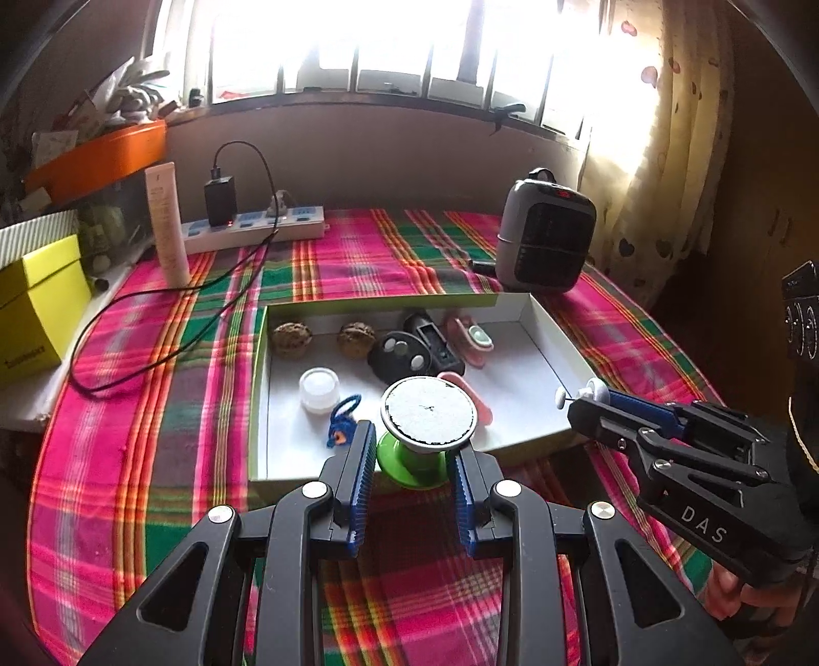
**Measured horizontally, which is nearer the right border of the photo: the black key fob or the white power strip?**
the black key fob

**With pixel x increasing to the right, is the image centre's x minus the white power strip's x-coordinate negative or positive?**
positive

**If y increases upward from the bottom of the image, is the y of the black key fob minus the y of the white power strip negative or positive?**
negative

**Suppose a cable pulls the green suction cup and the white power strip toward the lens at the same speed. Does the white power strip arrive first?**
no

